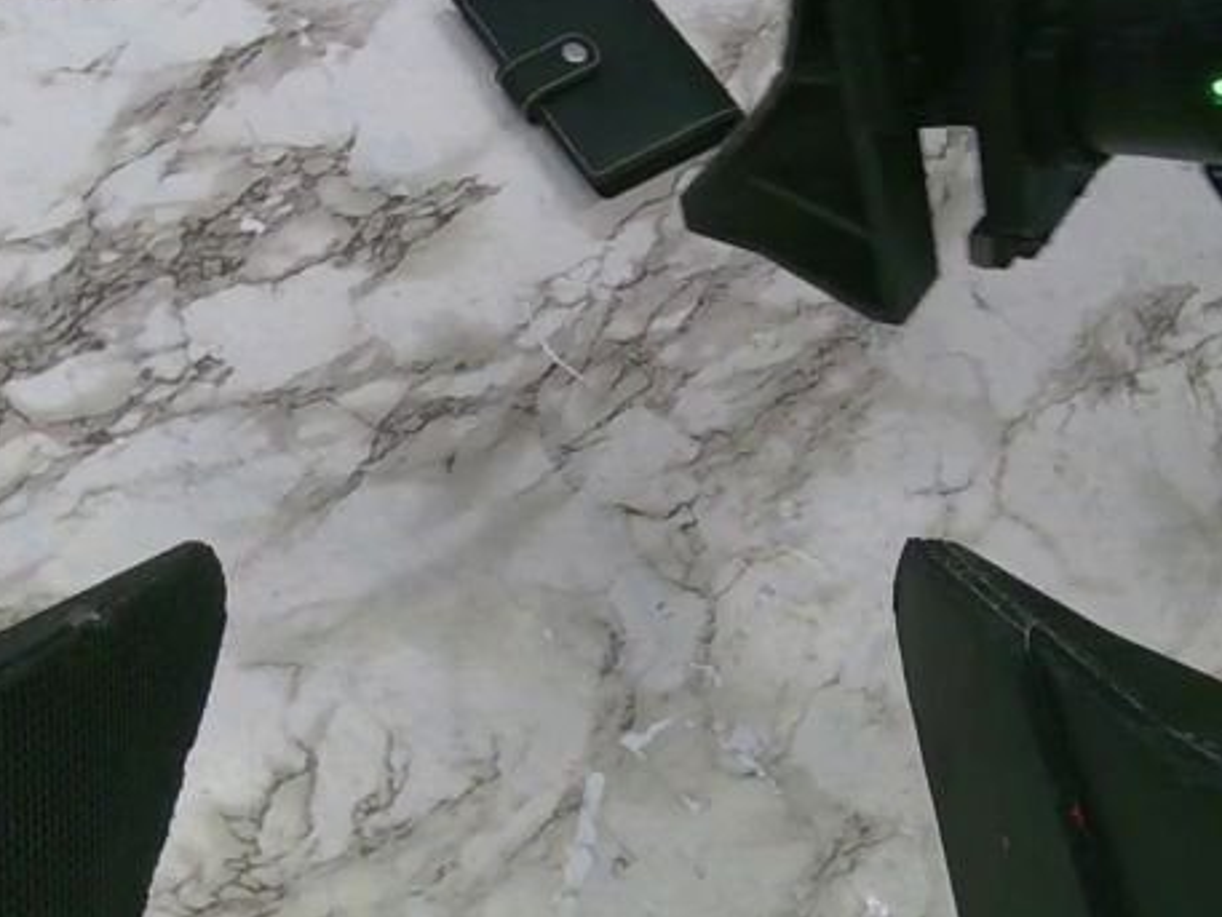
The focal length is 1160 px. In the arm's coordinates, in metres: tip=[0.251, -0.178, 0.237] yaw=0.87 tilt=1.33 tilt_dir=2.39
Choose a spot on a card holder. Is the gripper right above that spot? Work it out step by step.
Card holder: at (600, 73)
Where the gripper would land: (421, 802)
Gap right in the image ≈ 0.049 m
Gap up in the image ≈ 0.273 m
Image right, in the arm's axes = (cos(yaw), sin(yaw)) = (cos(0.87), sin(0.87)) = (0.645, 0.764)
Image up, in the arm's axes = (-sin(yaw), cos(yaw)) = (-0.764, 0.645)
Move = gap right · image right + gap up · image up = 0.049 · (0.645, 0.764) + 0.273 · (-0.764, 0.645) = (-0.177, 0.214) m
Target = tip + move = (0.251, -0.178) + (-0.177, 0.214) = (0.074, 0.036) m
Length of the move = √((-0.177)² + 0.214²) = 0.278 m
Lined up (within 0.02 m)? 0.278 ≥ 0.02, so no
